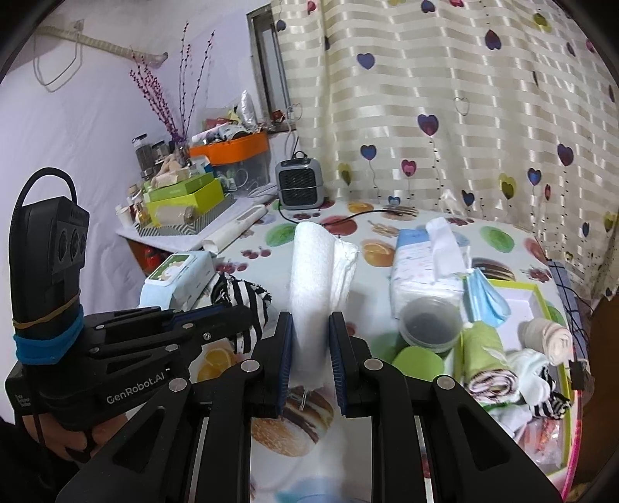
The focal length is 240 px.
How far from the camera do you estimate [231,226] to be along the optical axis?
0.527 metres

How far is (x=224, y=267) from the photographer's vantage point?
453 mm

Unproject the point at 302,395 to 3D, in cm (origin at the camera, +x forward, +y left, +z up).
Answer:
(22.7, 0.6, -14.6)

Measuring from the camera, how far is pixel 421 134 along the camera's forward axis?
0.546 meters

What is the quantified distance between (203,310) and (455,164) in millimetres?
682

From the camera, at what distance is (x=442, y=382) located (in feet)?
0.204

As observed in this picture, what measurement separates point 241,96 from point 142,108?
55.5 centimetres

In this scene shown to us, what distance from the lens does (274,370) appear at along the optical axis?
0.251ft

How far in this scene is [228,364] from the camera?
10.64 inches

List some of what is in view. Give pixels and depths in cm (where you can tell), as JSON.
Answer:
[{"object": "sock", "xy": [240, 295], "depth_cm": 16.3}, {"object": "green cup", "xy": [418, 359], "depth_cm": 18.0}, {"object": "blue tissue pack", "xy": [421, 271], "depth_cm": 25.8}, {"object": "green-rimmed tray", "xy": [538, 299]}, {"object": "rolled white towel", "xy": [315, 278], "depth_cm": 12.5}, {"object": "lidded plastic cup", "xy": [429, 324], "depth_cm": 21.0}]

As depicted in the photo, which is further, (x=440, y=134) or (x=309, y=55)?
(x=440, y=134)

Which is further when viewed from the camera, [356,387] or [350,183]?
[350,183]

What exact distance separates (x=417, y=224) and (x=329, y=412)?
42.2cm

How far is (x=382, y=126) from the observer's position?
1.825 ft

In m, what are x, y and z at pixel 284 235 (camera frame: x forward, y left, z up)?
(0.525, 0.051, 0.054)

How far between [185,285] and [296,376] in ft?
0.976

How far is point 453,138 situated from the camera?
48.8 cm

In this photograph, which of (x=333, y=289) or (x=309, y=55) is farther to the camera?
(x=309, y=55)
